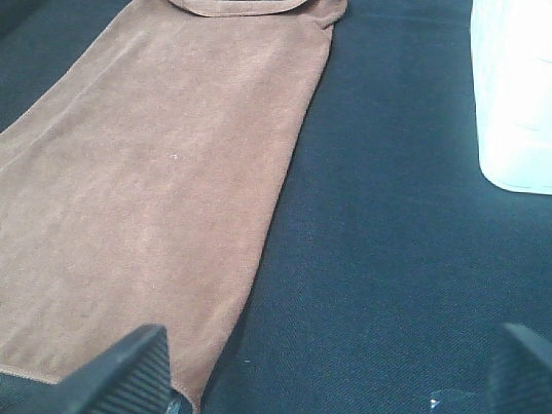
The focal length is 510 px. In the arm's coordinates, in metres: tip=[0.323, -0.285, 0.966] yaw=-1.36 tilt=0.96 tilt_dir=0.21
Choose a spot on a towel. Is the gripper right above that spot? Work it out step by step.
Towel: at (145, 196)
Spot straight below the gripper: below the image
Gap right in the image ~ -0.160 m
Gap up in the image ~ 0.247 m
Image right, in the arm's axes = (cos(yaw), sin(yaw)) = (cos(-1.36), sin(-1.36)) = (0.209, -0.978)
Image up, in the arm's axes = (-sin(yaw), cos(yaw)) = (0.978, 0.209)
Move = gap right * image right + gap up * image up = -0.160 * (0.209, -0.978) + 0.247 * (0.978, 0.209) = (0.208, 0.208) m
Target = tip + move = (0.323, -0.285) + (0.208, 0.208) = (0.531, -0.077) m
Distance to move = sqrt(0.208**2 + 0.208**2) = 0.294 m
Lined up (within 0.02 m)? 0.294 >= 0.02, so no
